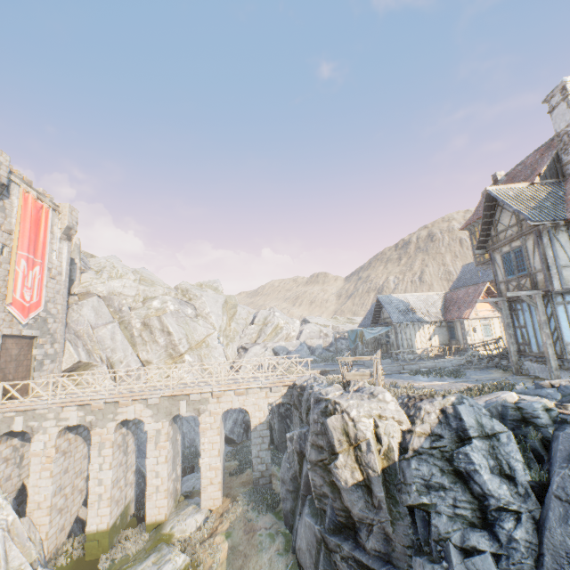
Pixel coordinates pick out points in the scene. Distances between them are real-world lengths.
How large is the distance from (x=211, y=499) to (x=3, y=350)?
1538 cm

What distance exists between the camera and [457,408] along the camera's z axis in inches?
353

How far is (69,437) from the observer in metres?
17.3

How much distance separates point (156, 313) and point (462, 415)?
3331 centimetres

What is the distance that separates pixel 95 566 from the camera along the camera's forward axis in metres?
14.7

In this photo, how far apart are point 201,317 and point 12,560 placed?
26.3m

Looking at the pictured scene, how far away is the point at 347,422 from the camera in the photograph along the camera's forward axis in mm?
10172

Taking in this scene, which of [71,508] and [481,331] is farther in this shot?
[481,331]

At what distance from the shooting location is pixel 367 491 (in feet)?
30.7

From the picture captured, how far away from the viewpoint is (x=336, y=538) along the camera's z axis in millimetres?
9906

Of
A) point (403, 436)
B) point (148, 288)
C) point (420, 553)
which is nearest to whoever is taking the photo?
point (420, 553)

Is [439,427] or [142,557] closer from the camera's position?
[439,427]

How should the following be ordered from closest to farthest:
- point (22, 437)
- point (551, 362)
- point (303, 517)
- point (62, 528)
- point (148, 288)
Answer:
point (303, 517) → point (551, 362) → point (62, 528) → point (22, 437) → point (148, 288)

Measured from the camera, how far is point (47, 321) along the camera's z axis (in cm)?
2103

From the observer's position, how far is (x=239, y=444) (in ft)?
89.5

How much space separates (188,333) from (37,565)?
22.3 meters

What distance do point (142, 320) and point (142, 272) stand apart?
9.60 meters

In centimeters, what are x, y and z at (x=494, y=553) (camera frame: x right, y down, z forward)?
(499, 639, 678)

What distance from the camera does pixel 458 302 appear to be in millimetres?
27469

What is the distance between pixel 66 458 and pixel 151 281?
25504mm

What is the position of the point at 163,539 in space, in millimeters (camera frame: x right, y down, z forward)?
(-6278, 13132, 14719)

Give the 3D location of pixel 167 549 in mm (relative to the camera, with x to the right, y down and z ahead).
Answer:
(-5599, 12624, 13625)
